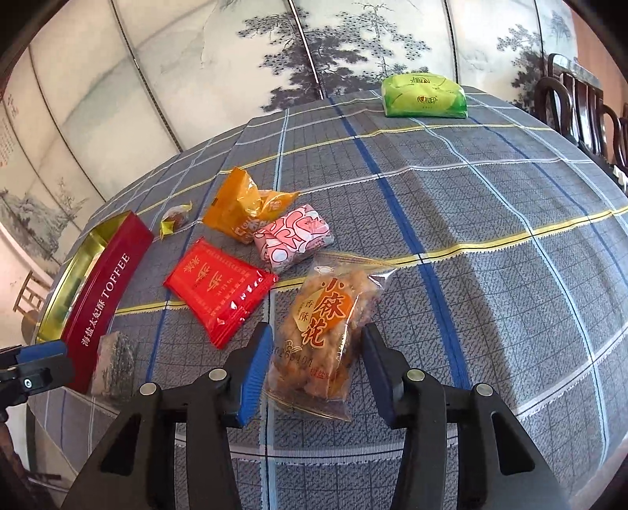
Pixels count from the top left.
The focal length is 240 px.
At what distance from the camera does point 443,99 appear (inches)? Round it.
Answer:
10
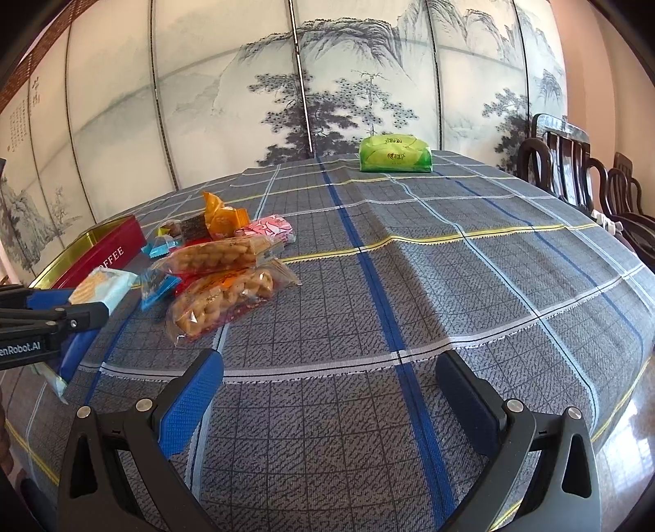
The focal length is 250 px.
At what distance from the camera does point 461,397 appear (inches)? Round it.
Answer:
3
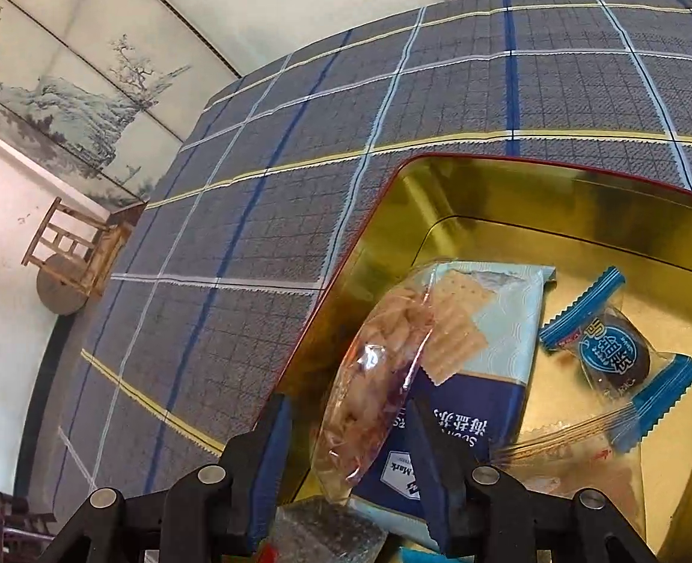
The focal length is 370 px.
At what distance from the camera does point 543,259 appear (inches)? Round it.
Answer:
6
